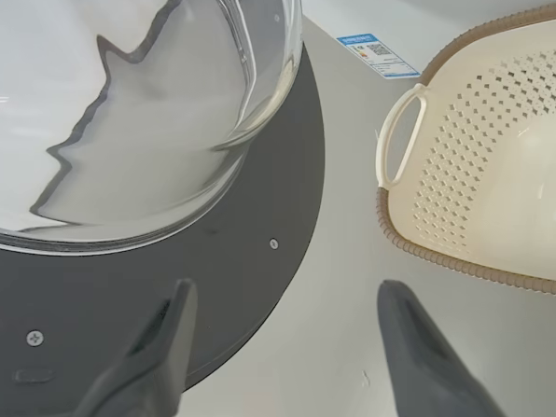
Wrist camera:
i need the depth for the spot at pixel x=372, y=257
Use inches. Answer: 24.8 in.
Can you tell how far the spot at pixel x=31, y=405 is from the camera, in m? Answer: 0.196 m.
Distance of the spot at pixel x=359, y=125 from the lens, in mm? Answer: 754 mm.
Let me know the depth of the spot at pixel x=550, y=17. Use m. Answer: 0.395 m.
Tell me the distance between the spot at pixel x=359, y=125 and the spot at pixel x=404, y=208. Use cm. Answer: 31.3 cm.
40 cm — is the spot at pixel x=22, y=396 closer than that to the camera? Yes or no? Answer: Yes.
